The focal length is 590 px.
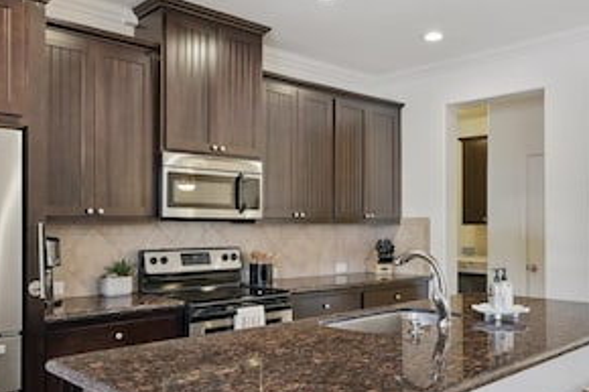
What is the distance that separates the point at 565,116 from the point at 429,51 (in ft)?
3.81

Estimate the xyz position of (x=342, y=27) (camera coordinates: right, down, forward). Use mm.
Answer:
(342, -1150, 4074)

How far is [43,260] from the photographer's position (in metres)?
2.81

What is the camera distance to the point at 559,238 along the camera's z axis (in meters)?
4.12

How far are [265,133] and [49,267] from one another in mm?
1737

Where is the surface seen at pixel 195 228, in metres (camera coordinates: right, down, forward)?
(-0.66, 0.23, 4.10)

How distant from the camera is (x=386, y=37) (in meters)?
4.27

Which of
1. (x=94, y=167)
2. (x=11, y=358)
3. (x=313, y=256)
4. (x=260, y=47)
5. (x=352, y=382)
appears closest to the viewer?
(x=352, y=382)

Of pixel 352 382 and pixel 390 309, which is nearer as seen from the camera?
pixel 352 382

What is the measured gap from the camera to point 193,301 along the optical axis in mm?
3319

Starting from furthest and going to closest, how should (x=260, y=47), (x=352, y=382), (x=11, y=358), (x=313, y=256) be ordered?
(x=313, y=256) → (x=260, y=47) → (x=11, y=358) → (x=352, y=382)

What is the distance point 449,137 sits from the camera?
5.00m

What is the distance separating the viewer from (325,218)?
4630 millimetres

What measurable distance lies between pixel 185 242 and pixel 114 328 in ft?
3.62

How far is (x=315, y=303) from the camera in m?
3.98

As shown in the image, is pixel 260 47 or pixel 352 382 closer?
pixel 352 382

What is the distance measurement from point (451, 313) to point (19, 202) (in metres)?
1.95

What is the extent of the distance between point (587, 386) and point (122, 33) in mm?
3212

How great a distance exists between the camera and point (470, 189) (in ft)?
20.5

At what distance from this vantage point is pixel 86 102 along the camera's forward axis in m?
3.34

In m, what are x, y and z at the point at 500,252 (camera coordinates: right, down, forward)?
(1.99, 0.55, 5.51)

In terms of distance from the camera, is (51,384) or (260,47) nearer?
(51,384)

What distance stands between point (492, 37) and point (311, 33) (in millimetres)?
1314
